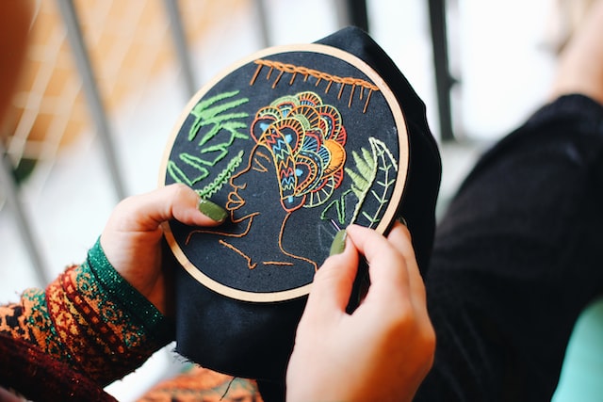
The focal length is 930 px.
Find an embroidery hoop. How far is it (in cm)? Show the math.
Position in the image: (391, 201)
Edge pixels: (193, 277), (372, 70)
Apparent size = sqrt((372 - 193)^2 + (277 - 70)^2) = 274 px
Actual size: about 15.0 cm
Depth = focal length * actual size / apparent size = 930 * 15.0 / 274 = 50.9 cm
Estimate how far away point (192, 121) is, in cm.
55.2
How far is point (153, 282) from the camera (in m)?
0.554
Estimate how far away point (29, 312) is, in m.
0.542
